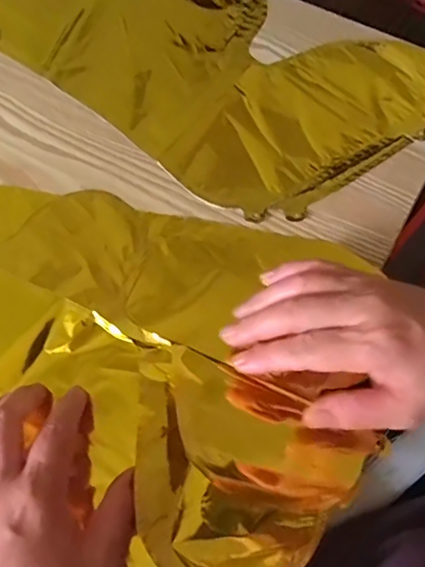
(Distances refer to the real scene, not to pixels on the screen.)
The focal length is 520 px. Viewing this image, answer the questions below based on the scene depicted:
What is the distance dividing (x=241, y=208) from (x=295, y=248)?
5.2 cm

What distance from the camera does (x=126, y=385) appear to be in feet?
1.085

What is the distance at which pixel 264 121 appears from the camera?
16.70 inches

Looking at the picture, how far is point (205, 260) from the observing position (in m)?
0.370

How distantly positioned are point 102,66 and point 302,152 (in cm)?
18.8

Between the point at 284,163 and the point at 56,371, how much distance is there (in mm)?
227

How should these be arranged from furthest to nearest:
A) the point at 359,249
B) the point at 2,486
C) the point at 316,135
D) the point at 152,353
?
the point at 316,135 → the point at 359,249 → the point at 152,353 → the point at 2,486

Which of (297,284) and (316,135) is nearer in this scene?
(297,284)

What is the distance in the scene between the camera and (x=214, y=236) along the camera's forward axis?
37.9 cm

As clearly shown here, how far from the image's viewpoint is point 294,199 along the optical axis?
393mm

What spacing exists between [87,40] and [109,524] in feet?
1.290

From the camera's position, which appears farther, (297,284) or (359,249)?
(359,249)

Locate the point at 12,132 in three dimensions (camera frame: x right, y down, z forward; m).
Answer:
(-0.160, -0.120, 0.422)

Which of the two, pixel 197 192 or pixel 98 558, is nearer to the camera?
pixel 98 558

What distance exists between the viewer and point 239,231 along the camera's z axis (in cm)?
38.0

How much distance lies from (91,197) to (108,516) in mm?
228

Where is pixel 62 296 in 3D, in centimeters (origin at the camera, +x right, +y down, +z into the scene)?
(-10.1, 0.9, 35.1)

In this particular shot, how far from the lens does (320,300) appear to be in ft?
0.949

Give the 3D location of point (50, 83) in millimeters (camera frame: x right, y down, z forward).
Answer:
(-135, -166, 443)

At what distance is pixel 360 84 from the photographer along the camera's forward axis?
440 millimetres

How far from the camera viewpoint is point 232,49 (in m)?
0.462

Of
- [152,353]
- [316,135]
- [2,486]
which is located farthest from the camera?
[316,135]

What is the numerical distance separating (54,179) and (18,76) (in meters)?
0.111
